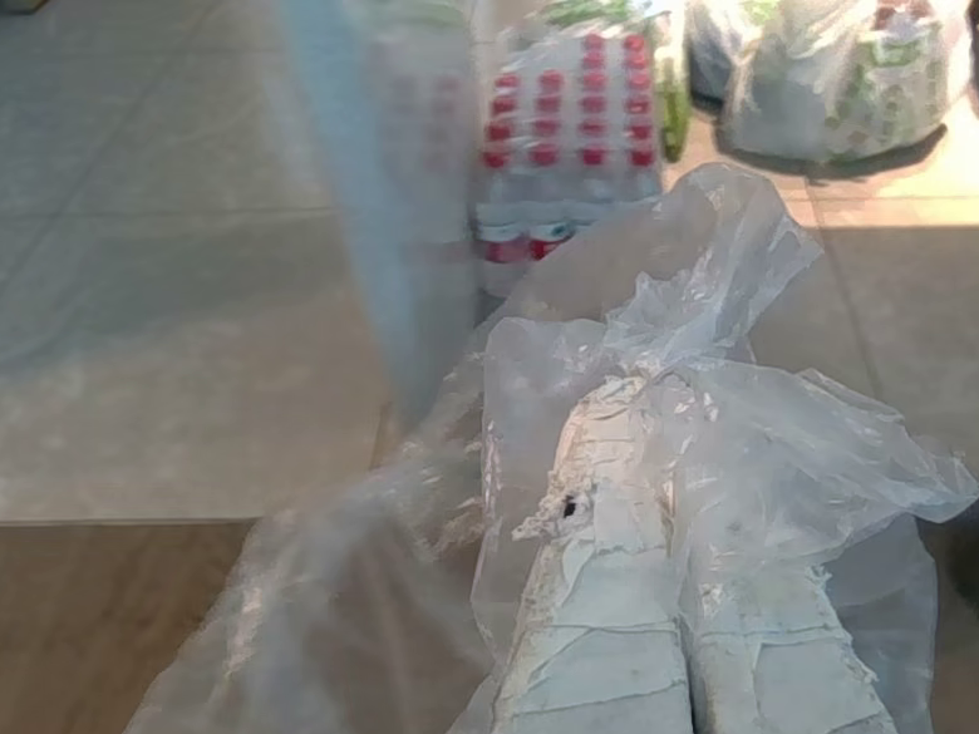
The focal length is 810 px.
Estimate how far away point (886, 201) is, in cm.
128.2
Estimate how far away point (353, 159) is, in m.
0.589
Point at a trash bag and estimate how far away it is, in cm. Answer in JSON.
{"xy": [849, 83], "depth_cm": 123.5}
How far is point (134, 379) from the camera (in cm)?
104.2
